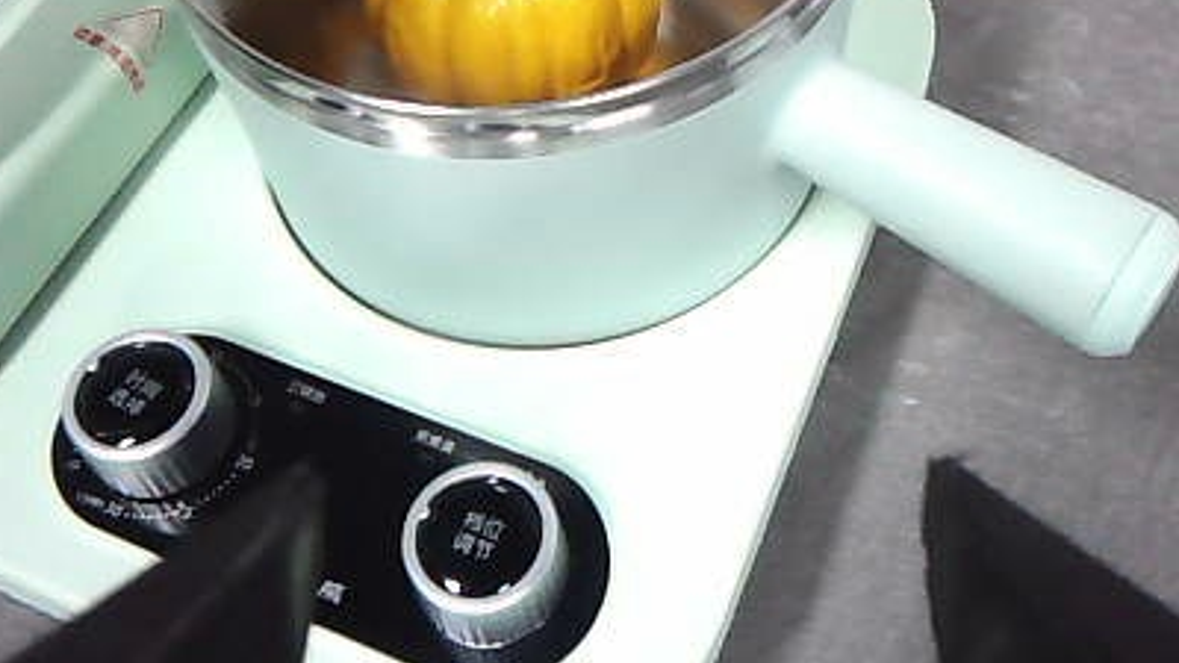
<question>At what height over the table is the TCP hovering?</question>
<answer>22.1 cm.</answer>
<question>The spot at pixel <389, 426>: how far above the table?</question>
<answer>5.6 cm.</answer>
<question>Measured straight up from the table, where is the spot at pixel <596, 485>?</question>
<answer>5.5 cm.</answer>
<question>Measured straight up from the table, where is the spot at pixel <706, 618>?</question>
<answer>5.5 cm.</answer>
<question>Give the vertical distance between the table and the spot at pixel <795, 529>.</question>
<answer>0.0 cm.</answer>
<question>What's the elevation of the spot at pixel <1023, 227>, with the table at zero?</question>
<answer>11.8 cm.</answer>
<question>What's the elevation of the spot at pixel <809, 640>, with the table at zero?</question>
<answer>0.0 cm.</answer>
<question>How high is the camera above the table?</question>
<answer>33.9 cm.</answer>
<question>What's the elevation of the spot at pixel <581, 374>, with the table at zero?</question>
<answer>5.4 cm.</answer>
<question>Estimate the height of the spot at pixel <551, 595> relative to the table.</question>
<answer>6.4 cm.</answer>
